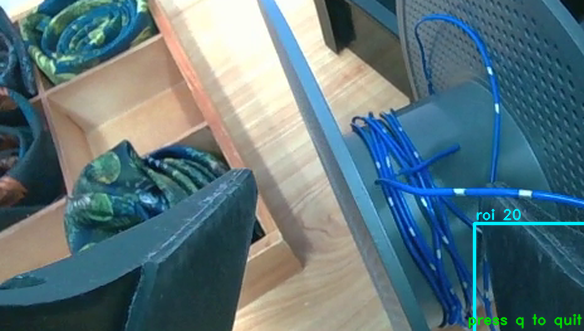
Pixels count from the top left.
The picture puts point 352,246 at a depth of 31.7 centimetres.
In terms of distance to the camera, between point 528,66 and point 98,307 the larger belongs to point 528,66.
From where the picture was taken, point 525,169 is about 16.4 centimetres away.
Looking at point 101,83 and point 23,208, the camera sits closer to point 23,208.
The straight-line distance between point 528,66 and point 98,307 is 12.4 centimetres.
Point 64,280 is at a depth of 8.2 centimetres.
